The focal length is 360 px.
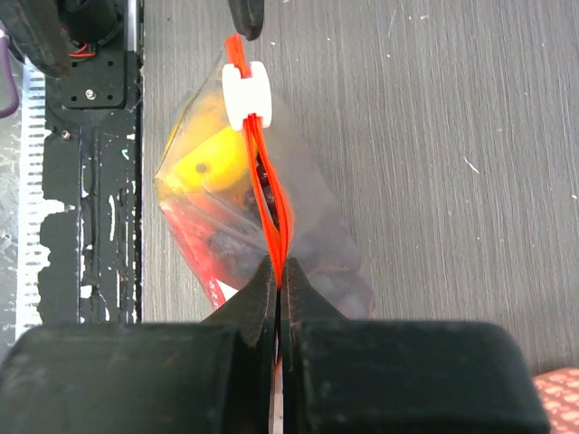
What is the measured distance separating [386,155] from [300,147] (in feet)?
0.323

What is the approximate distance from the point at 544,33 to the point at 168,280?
528 millimetres

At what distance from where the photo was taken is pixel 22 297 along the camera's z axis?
0.378 metres

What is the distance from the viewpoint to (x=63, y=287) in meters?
0.380

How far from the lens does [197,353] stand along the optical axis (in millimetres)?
33

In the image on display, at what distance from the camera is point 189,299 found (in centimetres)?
38.4

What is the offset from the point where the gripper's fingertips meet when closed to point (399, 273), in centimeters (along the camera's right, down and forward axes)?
(12.9, 4.0, 24.2)

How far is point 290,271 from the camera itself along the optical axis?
0.122 m

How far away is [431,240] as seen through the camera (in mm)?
395

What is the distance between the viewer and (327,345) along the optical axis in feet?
0.111

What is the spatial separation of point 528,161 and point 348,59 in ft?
0.788

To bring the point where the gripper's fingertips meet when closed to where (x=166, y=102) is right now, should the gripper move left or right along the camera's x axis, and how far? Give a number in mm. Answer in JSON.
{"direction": "left", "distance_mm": 133}

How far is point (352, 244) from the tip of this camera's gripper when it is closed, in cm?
25.3

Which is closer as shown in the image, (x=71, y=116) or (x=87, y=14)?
(x=87, y=14)

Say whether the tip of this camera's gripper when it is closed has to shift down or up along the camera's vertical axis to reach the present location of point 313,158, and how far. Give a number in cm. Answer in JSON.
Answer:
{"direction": "up", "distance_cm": 8.8}

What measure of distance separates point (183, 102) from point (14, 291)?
27.5 centimetres

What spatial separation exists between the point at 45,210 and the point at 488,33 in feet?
1.811

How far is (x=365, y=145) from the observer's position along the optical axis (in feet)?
1.327

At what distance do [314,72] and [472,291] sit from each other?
306 millimetres

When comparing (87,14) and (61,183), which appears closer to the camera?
(87,14)

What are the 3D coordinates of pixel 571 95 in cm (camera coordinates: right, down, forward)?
(33.9, -14.9, 41.6)

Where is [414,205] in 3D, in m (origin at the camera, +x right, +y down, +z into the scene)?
(0.146, -0.017, 0.399)

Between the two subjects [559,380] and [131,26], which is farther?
[131,26]

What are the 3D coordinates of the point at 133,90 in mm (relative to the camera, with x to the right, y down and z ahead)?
(-173, -149, 403)

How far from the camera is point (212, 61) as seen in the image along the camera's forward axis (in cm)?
40.9
